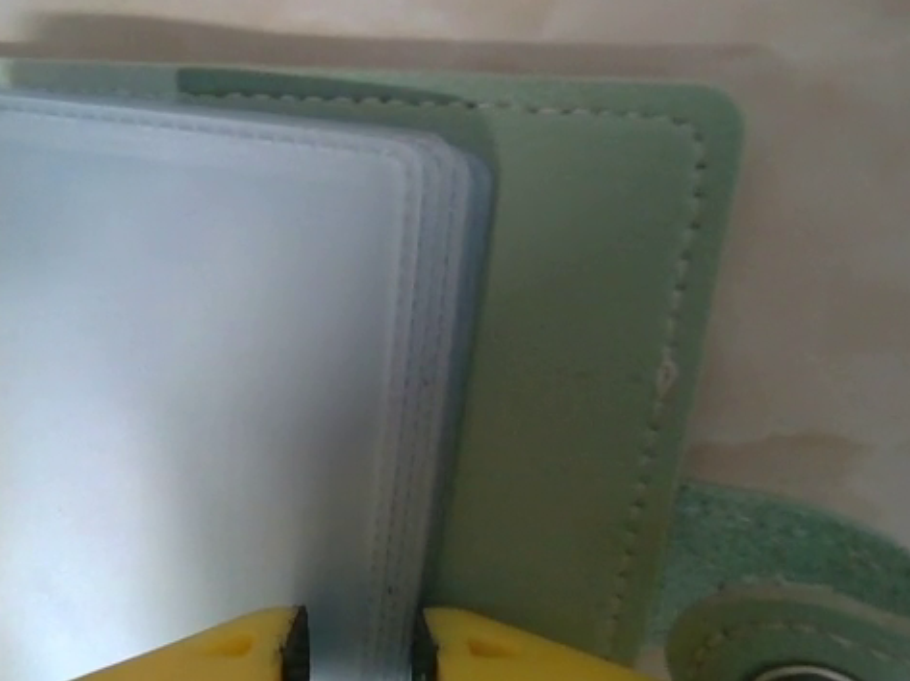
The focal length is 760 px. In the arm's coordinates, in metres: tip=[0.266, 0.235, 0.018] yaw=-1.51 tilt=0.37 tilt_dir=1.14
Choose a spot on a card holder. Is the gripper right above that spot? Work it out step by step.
Card holder: at (212, 316)
Going straight down, the gripper lands at: (361, 644)
Gap right in the picture ≈ -0.018 m
Gap up in the picture ≈ 0.041 m
Picture right, in the arm's axes = (cos(yaw), sin(yaw)) = (cos(-1.51), sin(-1.51)) = (0.061, -0.998)
Picture up, in the arm's axes = (-sin(yaw), cos(yaw)) = (0.998, 0.061)
Move = gap right × picture right + gap up × picture up = -0.018 × (0.061, -0.998) + 0.041 × (0.998, 0.061) = (0.040, 0.020) m
Target = tip + move = (0.266, 0.235) + (0.040, 0.020) = (0.306, 0.255) m
Length of the move = √(0.040² + 0.020²) = 0.045 m
Lined up (within 0.02 m)? 0.045 ≥ 0.02, so no
